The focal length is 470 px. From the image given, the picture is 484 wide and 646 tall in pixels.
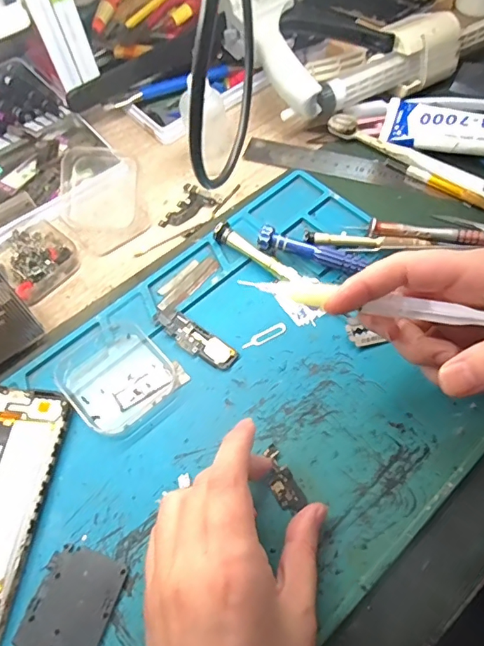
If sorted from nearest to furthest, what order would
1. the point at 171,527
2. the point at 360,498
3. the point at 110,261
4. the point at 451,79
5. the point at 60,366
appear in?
the point at 171,527
the point at 360,498
the point at 60,366
the point at 110,261
the point at 451,79

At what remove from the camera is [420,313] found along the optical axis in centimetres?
24.7

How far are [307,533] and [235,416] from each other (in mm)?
86

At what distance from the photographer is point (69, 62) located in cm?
43.4

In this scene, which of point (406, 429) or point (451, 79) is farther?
point (451, 79)

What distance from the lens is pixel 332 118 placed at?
0.42 meters

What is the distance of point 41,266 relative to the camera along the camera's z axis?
36.4 cm

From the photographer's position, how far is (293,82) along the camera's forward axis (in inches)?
15.50

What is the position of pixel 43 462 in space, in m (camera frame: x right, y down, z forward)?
(-0.118, 0.084, 0.284)

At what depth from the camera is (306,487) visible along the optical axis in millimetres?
273

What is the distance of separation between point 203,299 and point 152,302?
37mm

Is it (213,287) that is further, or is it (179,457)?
(213,287)

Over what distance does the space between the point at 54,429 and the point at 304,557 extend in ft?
0.55

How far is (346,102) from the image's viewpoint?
42.3 cm

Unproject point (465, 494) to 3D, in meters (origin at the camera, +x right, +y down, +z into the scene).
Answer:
(0.130, 0.101, 0.264)

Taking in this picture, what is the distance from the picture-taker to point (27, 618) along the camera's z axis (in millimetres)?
247

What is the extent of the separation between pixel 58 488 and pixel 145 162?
0.28 meters

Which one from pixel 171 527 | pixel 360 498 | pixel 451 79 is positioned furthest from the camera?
pixel 451 79

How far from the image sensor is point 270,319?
334mm

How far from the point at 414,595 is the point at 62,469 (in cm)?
21.4

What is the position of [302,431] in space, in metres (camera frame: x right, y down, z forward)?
(0.038, 0.068, 0.291)
